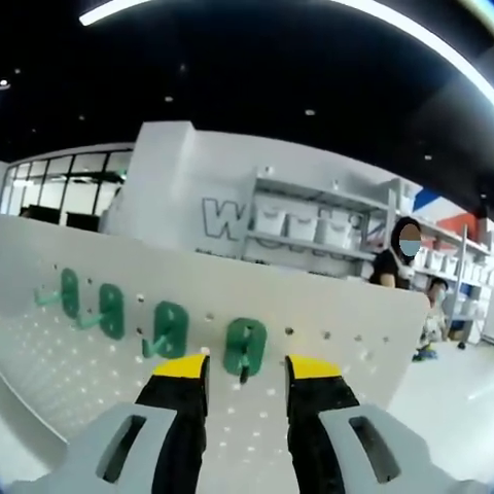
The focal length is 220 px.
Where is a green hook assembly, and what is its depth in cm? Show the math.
Pixel: (246, 347)
Edge pixels: (225, 343), (264, 351)
Size in the image = √((264 - 225)² + (351 - 343)²) = 40 px
Real size ≈ 2.6 cm
Depth = focal length · real size / size in the image = 220 · 2.6 / 40 = 14.3 cm
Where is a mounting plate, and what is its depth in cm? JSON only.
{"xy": [119, 339], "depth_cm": 14.1}
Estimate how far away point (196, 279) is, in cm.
13.5
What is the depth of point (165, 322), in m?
0.137
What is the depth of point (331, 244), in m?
1.957
